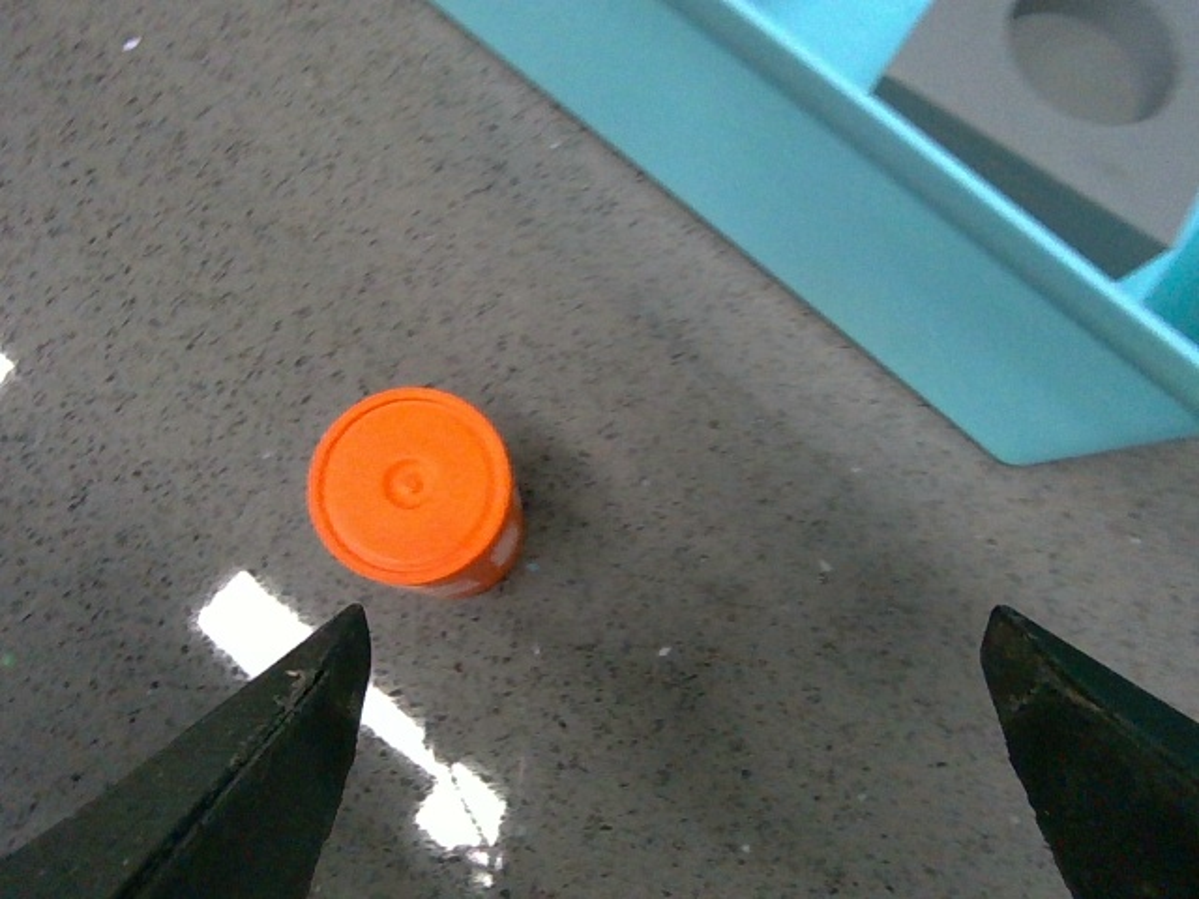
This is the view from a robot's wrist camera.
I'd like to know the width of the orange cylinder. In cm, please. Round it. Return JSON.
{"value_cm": 5}
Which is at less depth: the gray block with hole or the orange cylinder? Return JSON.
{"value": "orange cylinder"}
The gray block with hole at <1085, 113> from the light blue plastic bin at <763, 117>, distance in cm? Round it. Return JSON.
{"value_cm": 9}
